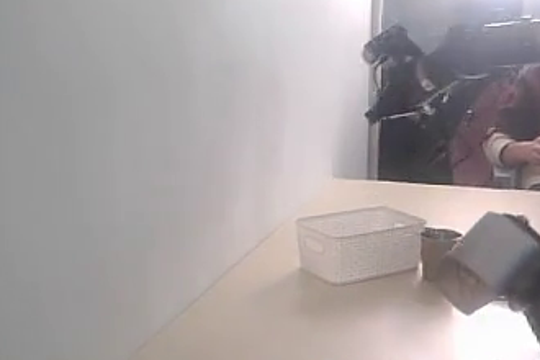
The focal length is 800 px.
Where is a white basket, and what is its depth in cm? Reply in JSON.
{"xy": [355, 244], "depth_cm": 118.6}
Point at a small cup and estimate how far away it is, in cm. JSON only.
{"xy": [439, 236], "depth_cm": 126.0}
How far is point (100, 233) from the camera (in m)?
0.89
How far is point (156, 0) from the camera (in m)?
0.95
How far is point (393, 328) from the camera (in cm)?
102.2
